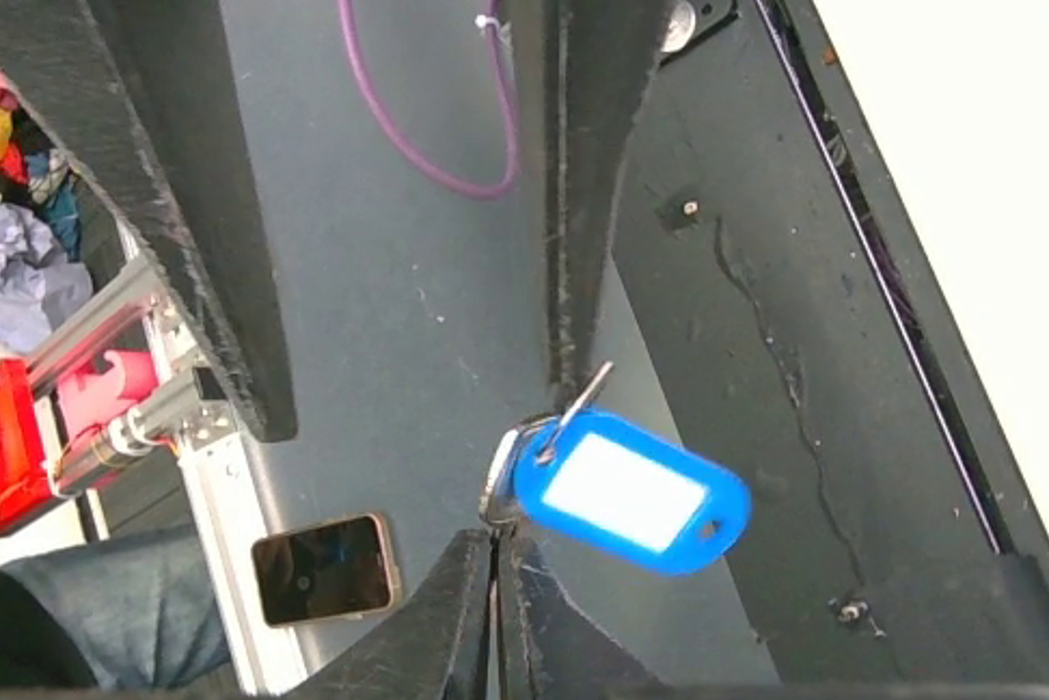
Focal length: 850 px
Against the phone, is the keys positioned right or left in this shot?
Right.

Is the keys closer to the camera than the phone? Answer closer if so, farther if not.
Closer.

Is the phone too wide to go between the gripper's fingers at their full opening of 0.1 meters?
No.

